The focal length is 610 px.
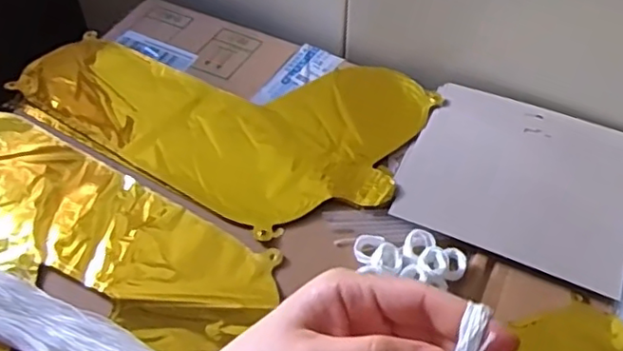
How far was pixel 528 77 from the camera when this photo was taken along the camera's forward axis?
0.70 metres

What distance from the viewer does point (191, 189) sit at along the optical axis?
0.56m

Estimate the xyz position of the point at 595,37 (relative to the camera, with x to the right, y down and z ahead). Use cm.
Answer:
(29.8, -14.4, 64.6)

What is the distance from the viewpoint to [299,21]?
1.16 metres

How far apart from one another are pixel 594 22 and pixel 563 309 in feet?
1.05

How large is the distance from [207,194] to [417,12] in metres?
0.30

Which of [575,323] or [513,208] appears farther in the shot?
[513,208]

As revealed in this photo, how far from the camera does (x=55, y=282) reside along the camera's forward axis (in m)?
0.50

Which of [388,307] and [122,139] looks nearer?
[388,307]

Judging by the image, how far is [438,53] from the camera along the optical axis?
0.70m

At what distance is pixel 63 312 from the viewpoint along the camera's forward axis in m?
0.46

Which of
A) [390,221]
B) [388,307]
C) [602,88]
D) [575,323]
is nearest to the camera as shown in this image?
[388,307]

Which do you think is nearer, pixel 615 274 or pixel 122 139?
pixel 615 274

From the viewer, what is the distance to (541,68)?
68.7 cm

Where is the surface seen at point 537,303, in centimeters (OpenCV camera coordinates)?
(18.0, 10.2, 49.0)

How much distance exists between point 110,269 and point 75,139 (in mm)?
167

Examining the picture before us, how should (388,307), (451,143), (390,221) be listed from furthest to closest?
(451,143)
(390,221)
(388,307)

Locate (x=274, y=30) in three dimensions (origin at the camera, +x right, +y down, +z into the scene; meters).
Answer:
(-0.069, -0.273, 1.162)

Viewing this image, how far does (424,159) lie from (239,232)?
186 mm

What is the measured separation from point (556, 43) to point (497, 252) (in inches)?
11.11

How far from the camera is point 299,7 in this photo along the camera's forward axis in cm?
115.3

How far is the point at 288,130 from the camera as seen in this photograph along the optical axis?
60.2cm

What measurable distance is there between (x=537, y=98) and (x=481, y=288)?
0.976 feet
